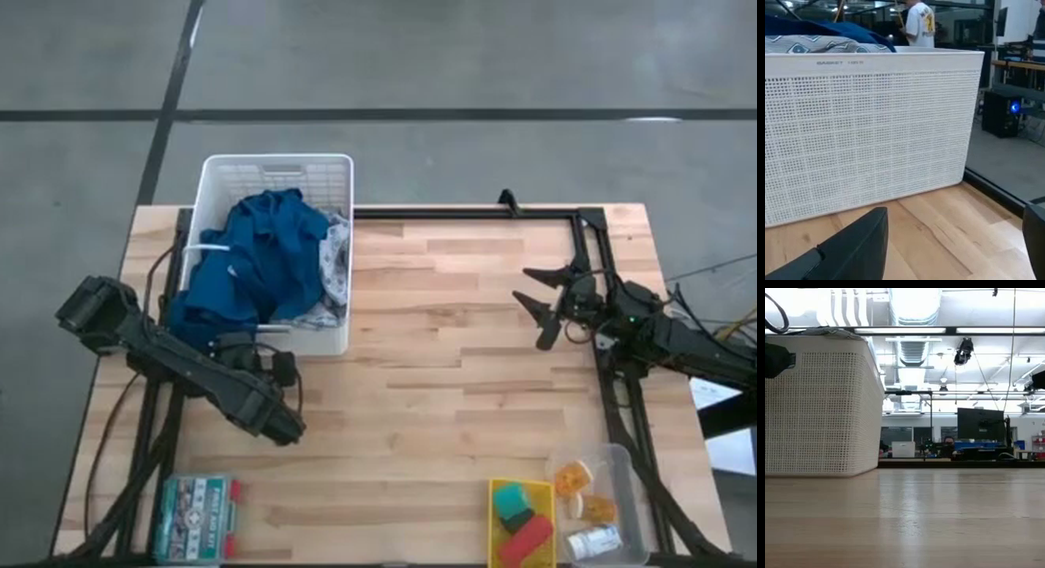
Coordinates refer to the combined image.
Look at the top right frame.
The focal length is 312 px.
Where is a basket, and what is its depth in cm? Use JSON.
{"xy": [844, 125], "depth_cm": 39.5}
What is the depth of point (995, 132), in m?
3.68
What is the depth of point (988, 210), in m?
0.47
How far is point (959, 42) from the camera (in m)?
4.39
